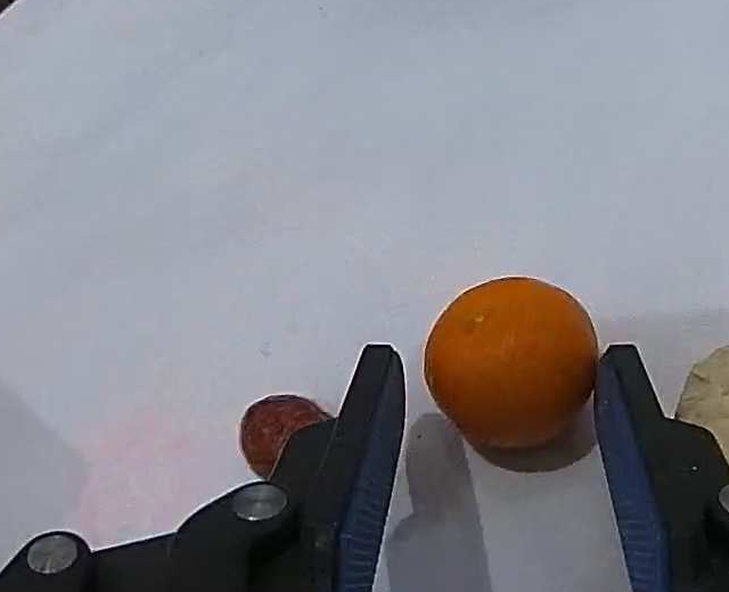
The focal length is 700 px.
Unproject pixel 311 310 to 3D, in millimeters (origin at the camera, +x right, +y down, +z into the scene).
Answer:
(-13, 4, 167)

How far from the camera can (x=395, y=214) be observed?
0.576ft

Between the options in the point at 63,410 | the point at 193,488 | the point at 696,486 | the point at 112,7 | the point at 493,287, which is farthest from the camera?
the point at 112,7

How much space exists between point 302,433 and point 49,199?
0.168 metres

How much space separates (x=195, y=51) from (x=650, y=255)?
7.33 inches

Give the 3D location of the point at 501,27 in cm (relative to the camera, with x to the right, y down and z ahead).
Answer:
(4.2, -8.3, 20.5)

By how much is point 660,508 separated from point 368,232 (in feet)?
0.364

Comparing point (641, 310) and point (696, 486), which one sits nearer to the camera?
point (696, 486)

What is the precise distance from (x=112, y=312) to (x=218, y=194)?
46 millimetres

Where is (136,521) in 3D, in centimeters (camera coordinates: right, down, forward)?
(-5.3, 5.2, 14.9)

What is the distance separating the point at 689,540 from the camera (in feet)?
0.242

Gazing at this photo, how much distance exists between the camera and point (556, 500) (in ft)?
0.410

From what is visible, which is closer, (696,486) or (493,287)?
(696,486)

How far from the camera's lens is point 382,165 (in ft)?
0.611

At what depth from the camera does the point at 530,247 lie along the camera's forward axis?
0.158 m

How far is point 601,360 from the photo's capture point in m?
0.116

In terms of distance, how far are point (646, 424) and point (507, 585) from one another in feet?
0.148

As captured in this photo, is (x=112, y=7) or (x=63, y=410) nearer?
(x=63, y=410)

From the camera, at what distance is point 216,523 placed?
83 mm

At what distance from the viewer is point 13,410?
0.179 metres

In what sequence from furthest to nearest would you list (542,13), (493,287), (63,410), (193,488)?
(542,13) → (63,410) → (193,488) → (493,287)

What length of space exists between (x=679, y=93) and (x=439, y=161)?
68mm

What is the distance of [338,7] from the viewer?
0.786 feet
